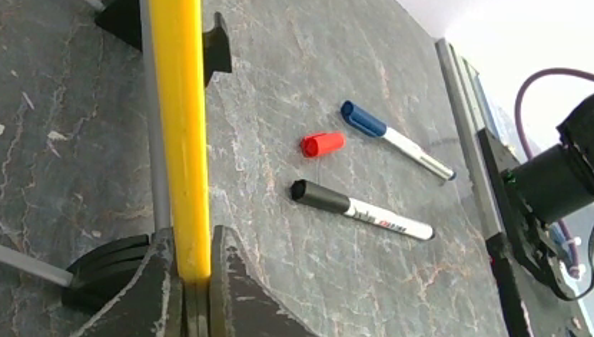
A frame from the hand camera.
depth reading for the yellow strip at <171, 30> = 7 cm
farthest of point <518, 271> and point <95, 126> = point <518, 271>
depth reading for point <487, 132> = 68 cm
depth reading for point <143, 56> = 29 cm
